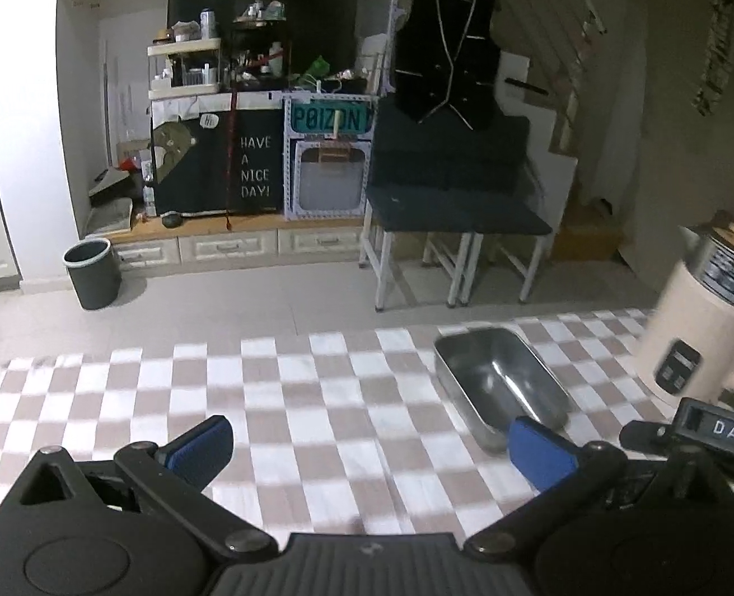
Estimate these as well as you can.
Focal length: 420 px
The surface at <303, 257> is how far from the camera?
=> ~2.020 meters.
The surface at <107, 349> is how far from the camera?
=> ~1.434 meters.
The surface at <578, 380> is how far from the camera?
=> ~0.442 meters.
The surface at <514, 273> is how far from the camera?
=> ~2.186 meters.
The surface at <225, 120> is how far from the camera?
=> ~1.627 meters.
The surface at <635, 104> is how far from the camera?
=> ~2.150 meters.
